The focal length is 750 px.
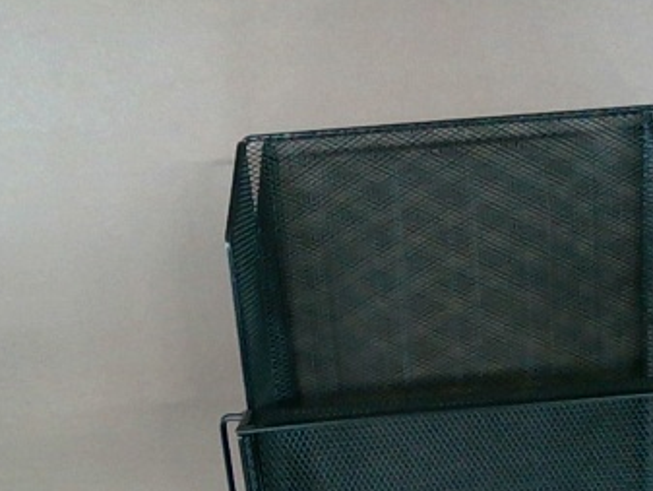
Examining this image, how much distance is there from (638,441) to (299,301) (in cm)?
24.8

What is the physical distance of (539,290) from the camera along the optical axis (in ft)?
1.587

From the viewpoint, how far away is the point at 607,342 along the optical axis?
0.484 meters

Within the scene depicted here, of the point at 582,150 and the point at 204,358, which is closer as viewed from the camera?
the point at 582,150

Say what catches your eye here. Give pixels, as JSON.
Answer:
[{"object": "black mesh basket", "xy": [485, 439]}]

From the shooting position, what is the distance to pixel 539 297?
1.588 feet

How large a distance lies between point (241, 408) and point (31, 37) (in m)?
0.267

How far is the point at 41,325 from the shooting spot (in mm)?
512

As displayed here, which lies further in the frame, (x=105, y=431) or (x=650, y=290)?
(x=105, y=431)

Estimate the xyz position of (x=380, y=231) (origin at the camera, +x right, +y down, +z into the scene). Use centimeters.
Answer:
(3.6, -0.8, 48.7)

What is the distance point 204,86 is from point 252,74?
0.031 meters

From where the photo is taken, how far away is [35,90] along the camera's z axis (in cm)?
49.4

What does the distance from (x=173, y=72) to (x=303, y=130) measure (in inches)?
3.42

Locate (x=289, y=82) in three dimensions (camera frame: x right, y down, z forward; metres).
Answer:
(-0.022, -0.100, 0.481)

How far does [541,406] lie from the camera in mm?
337

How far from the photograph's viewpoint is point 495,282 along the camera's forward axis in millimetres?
485

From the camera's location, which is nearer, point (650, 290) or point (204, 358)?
point (650, 290)

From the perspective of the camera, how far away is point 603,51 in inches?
18.28
